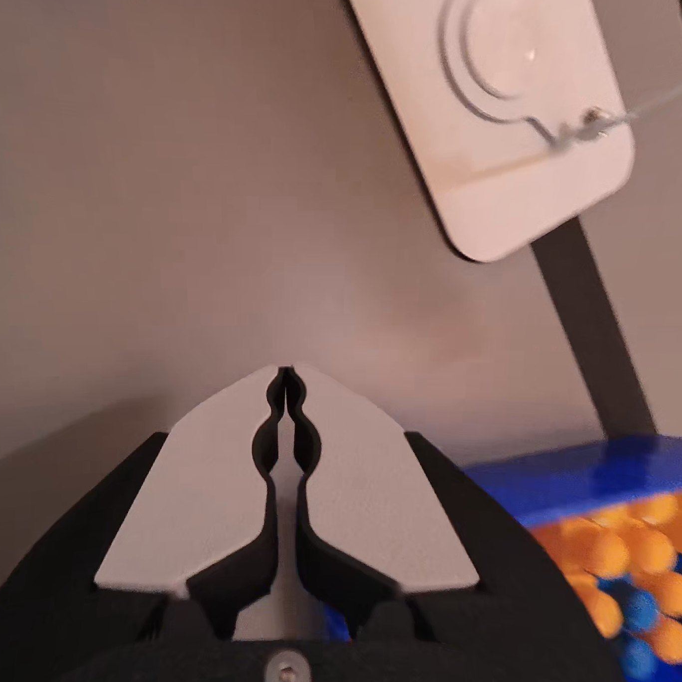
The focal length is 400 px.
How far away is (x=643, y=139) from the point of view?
352mm

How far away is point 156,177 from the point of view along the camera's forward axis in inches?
8.42

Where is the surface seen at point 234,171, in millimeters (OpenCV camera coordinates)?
(-62, -92, 231)

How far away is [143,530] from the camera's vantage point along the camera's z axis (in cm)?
6.4

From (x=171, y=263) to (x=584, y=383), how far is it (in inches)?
11.89

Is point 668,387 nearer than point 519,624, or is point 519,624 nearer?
point 519,624

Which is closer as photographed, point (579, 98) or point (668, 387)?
point (579, 98)

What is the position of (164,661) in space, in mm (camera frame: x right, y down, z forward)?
(-22, 40, 43)

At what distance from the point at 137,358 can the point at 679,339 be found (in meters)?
0.408

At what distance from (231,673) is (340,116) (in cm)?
27.3

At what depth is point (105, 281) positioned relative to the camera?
0.200m

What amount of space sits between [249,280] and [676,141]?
34.6cm

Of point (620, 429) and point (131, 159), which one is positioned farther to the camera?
point (620, 429)

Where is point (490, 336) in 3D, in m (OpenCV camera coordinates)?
(0.098, 0.000, 0.294)

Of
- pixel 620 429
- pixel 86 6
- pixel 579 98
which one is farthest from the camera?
pixel 620 429

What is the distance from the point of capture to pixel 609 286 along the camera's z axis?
1.105ft

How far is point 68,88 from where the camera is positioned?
200 mm

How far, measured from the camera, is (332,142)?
0.255 m

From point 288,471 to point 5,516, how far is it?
0.496 feet

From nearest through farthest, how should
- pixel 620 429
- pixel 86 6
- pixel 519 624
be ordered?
pixel 519 624 → pixel 86 6 → pixel 620 429

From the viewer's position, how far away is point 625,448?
0.964 feet

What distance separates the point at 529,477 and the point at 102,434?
0.240 meters

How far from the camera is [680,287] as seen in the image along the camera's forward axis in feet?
1.200
